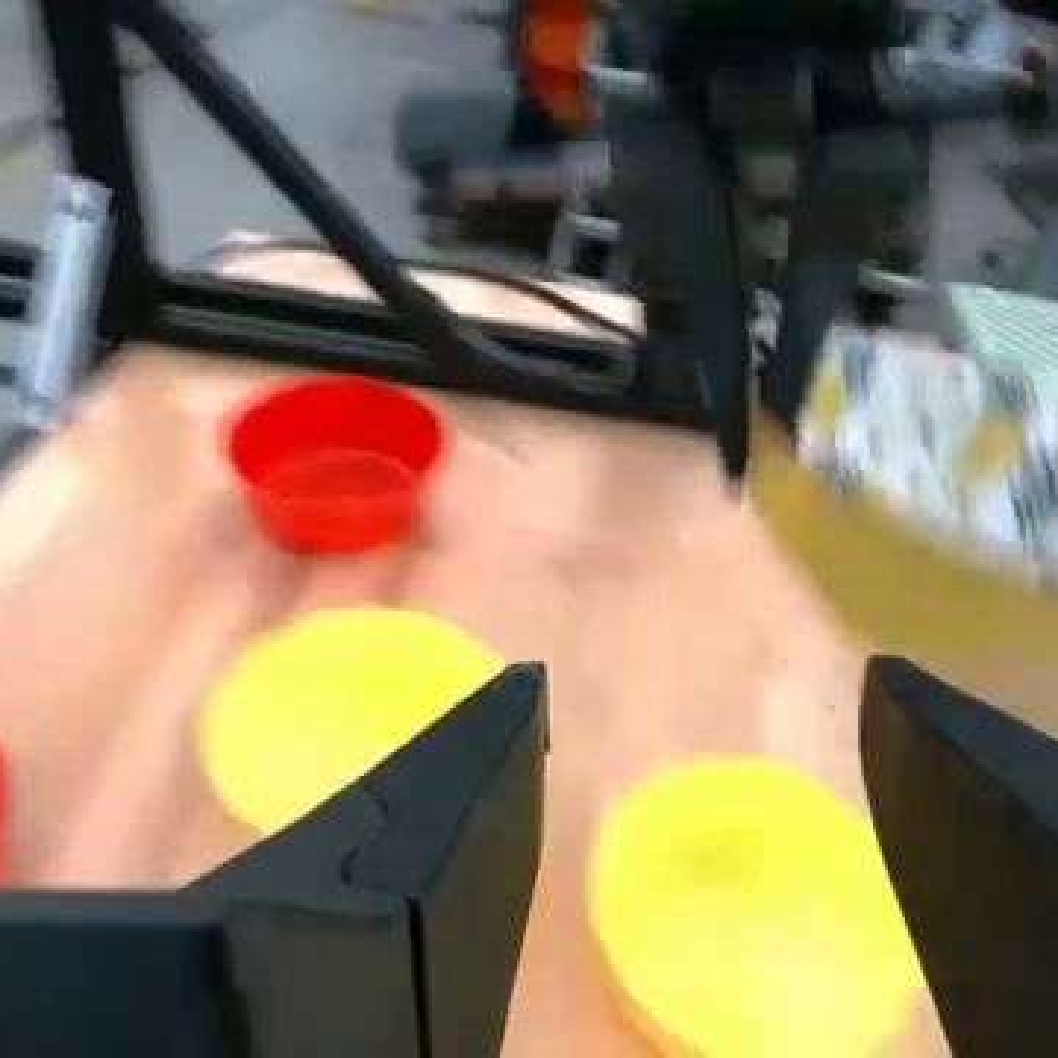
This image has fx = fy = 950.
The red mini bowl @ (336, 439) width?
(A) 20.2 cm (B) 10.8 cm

(B)

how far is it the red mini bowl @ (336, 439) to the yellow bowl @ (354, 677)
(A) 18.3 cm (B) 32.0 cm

(A)

